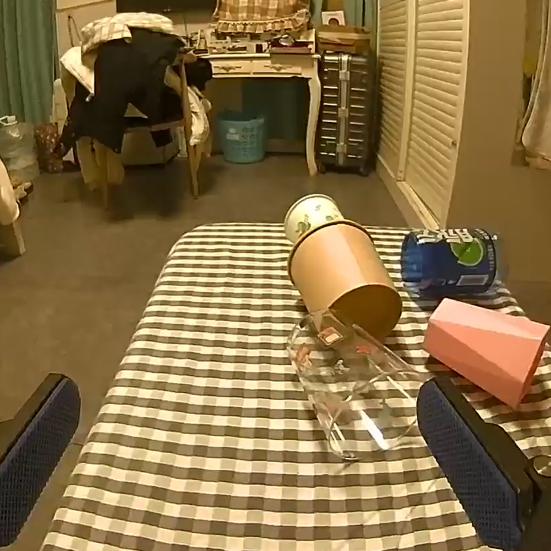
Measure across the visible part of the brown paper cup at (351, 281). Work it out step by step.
True size ≈ 7.3 cm
Opposite edges: (306, 305), (383, 265)
Size in the image = √((383 − 306)² + (305 − 265)²) = 87 px
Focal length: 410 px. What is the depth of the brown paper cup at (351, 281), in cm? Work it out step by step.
Depth = focal length × true size / size in the image = 410 × 7.3 / 87 = 34.4 cm
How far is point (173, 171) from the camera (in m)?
2.45
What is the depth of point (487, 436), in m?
0.07
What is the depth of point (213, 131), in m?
2.67
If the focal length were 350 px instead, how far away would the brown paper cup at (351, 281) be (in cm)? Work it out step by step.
Depth = focal length × true size / size in the image = 350 × 7.3 / 87 = 29.4 cm
